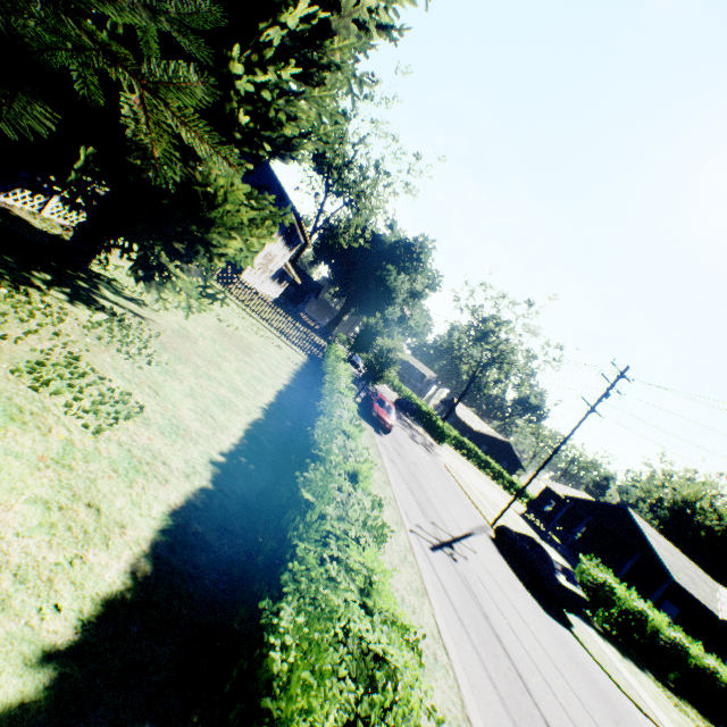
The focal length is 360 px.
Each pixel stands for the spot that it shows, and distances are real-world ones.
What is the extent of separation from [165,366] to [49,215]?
8262 mm

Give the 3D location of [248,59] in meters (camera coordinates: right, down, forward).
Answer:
(-2.75, -7.24, 8.66)

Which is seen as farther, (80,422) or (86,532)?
(80,422)

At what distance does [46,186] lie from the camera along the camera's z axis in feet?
36.0

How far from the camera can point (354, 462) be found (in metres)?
6.16

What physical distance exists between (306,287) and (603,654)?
50.8 meters

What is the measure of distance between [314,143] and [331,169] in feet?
131

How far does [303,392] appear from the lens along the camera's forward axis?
16578mm

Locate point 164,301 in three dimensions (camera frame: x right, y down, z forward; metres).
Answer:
(-5.40, -1.68, 9.85)

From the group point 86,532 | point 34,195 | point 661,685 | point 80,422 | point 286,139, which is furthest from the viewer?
point 661,685

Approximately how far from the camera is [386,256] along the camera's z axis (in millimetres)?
67375

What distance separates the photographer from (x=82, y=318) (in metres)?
7.75

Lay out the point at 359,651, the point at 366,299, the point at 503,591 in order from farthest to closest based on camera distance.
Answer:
the point at 366,299, the point at 503,591, the point at 359,651

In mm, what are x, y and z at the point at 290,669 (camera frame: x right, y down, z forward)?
(-412, 1721, 2043)

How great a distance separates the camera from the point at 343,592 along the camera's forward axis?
2.86 metres

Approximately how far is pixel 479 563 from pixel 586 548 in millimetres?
29050

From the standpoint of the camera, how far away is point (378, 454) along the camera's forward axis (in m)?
16.0

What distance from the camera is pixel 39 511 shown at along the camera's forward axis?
12.0ft

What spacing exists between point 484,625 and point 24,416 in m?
10.1

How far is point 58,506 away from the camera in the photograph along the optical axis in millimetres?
3852

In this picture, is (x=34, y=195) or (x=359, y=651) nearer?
(x=359, y=651)

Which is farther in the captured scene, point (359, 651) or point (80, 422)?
point (80, 422)

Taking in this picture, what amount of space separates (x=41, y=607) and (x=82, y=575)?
1.40 feet
